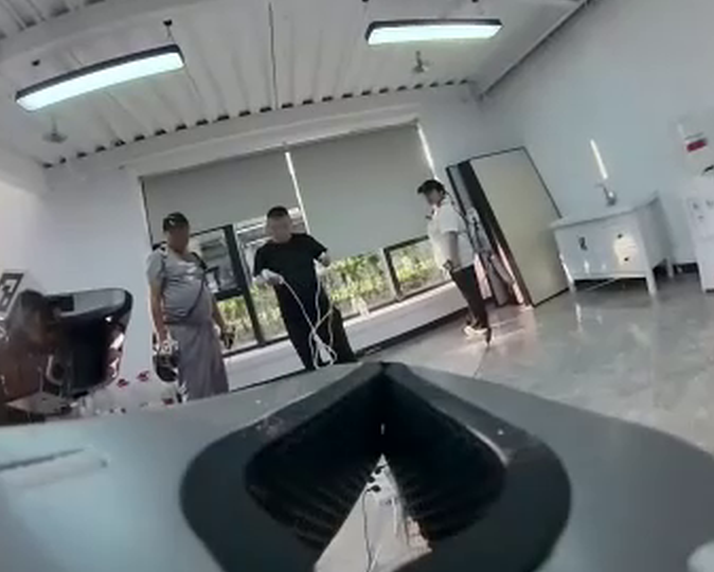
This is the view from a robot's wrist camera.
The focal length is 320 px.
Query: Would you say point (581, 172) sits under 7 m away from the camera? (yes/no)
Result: Yes.
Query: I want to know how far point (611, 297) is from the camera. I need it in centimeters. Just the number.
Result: 263.1
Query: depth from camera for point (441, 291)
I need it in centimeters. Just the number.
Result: 394.9
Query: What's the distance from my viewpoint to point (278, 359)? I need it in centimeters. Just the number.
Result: 366.0
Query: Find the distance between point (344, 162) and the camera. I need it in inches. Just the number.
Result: 152.0
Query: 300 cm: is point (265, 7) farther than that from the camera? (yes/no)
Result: No.
